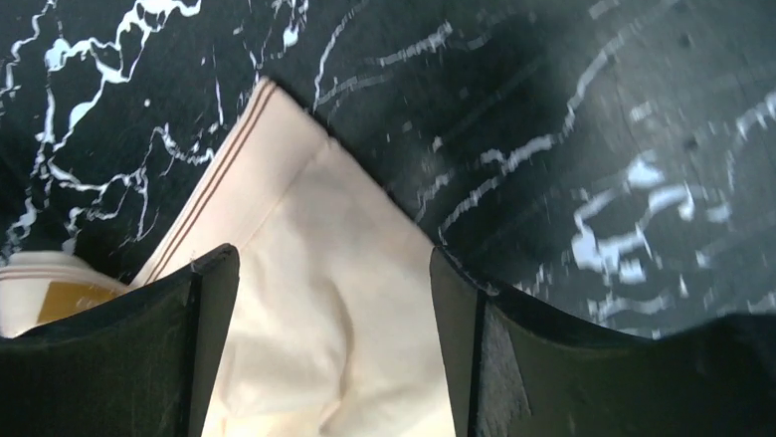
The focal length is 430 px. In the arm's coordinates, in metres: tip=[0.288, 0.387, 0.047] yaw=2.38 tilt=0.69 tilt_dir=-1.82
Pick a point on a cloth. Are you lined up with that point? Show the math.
Cloth: at (331, 371)
Where the gripper would land if lowered straight down: (363, 225)
Error right in the picture ≈ -0.012 m
Error up in the picture ≈ -0.068 m
Picture right, in the arm's axes = (cos(yaw), sin(yaw)) = (cos(2.38), sin(2.38)) = (-0.724, 0.690)
Picture up, in the arm's axes = (-sin(yaw), cos(yaw)) = (-0.690, -0.724)
Move = error right × picture right + error up × picture up = -0.012 × (-0.724, 0.690) + (-0.068) × (-0.690, -0.724) = (0.056, 0.041) m
New position = tip + move = (0.288, 0.387) + (0.056, 0.041) = (0.344, 0.428) m
Length of the move = √(0.056² + 0.041²) = 0.069 m
Lined up (within 0.02 m)? 0.069 ≥ 0.02, so no
